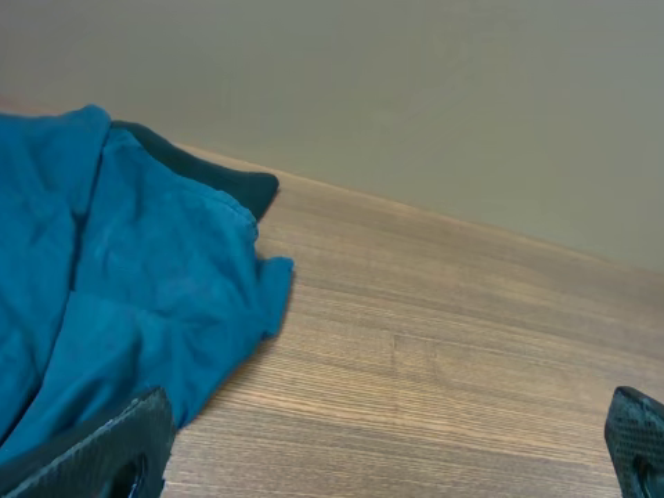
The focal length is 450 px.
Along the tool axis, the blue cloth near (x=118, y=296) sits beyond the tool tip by 7.5 inches.
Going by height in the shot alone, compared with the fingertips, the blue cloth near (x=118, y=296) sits higher.
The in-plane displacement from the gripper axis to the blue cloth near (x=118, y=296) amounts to 7.5 inches left and 3.6 inches down.
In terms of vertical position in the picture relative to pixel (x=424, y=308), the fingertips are further down.
